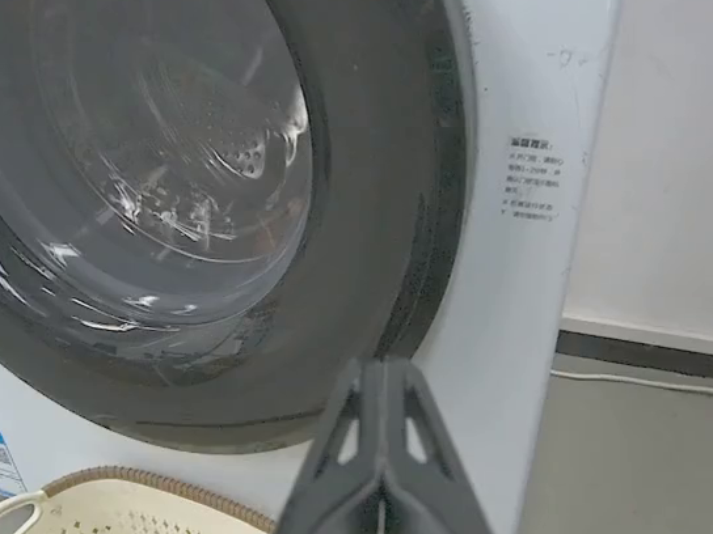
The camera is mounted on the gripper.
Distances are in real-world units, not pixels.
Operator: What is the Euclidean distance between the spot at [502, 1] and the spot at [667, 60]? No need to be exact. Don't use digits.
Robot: fifty-seven centimetres
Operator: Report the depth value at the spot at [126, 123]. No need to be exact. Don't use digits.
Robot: forty-nine centimetres
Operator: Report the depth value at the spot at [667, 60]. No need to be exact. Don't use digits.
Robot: eighty centimetres
